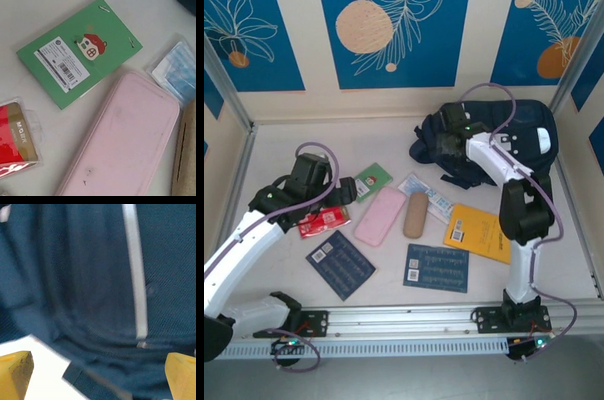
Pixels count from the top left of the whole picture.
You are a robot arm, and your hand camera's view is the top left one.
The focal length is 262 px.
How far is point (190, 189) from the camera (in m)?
0.308
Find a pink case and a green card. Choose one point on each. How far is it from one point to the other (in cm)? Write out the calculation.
Pink case: at (118, 158), depth ≈ 29.9 cm
Green card: at (82, 52), depth ≈ 33.5 cm
Offset in the image plane ≈ 13.4 cm
Depth offset = 33.5 − 29.9 = 3.6 cm
Distance = √(offset in the image plane² + depth offset²) = √(13.4² + 3.6²) = 13.9 cm
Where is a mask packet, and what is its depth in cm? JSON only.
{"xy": [194, 78], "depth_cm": 37.8}
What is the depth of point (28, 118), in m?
0.316
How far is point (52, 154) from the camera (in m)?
0.313
